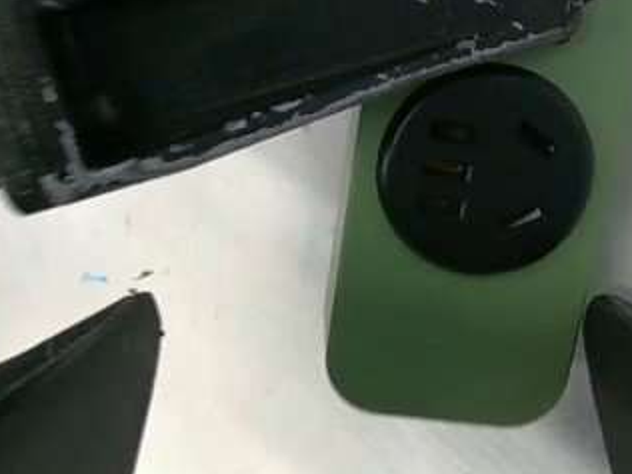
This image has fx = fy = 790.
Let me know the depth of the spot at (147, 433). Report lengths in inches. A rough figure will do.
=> 11 inches
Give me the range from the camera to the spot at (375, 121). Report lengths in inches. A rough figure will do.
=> 5 inches
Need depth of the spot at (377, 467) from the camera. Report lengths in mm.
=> 208 millimeters
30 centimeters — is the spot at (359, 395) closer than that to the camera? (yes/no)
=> Yes
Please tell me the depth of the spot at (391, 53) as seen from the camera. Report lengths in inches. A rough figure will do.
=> 4 inches
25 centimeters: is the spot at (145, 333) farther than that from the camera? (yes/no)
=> No
